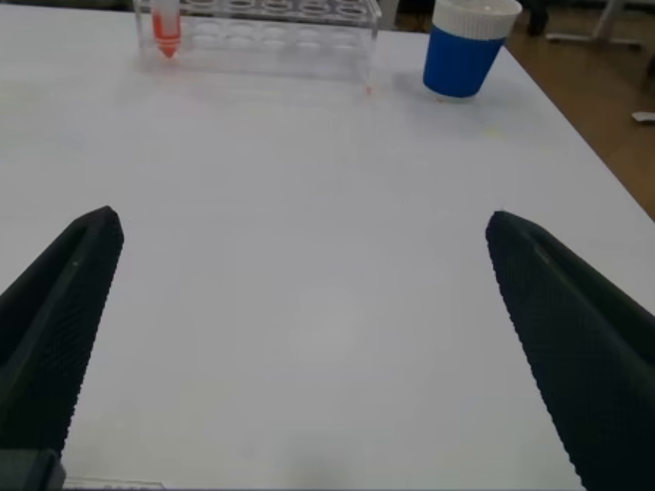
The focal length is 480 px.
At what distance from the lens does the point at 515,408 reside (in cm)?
26.6

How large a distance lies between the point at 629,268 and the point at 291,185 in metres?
0.250

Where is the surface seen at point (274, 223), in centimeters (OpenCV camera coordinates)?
(-3.9, -1.6, 34.1)

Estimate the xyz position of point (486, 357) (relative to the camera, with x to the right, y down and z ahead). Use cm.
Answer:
(9.1, 6.5, 28.7)

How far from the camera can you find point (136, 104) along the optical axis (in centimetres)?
43.4

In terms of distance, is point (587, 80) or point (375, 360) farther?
point (587, 80)

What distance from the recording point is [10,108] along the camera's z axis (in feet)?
1.319

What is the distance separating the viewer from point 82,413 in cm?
22.2

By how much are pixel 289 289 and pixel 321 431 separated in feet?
0.305

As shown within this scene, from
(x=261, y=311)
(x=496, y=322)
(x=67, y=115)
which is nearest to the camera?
(x=261, y=311)

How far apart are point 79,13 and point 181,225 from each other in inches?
17.26

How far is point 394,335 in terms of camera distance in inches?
11.31

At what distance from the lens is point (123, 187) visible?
1.136 ft

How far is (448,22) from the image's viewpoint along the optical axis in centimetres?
45.7

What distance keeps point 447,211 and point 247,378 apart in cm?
20.9

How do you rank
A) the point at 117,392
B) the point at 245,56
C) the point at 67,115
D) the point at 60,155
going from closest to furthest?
1. the point at 117,392
2. the point at 60,155
3. the point at 67,115
4. the point at 245,56

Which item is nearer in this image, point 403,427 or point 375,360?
point 403,427

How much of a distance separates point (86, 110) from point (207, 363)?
0.297 m

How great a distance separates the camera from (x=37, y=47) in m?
0.497

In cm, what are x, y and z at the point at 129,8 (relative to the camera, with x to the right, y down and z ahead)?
(-90.3, -108.5, 205.1)

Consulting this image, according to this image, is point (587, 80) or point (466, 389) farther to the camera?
point (587, 80)

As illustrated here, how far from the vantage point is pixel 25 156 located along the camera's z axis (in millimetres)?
355

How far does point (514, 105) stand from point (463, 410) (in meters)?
0.373
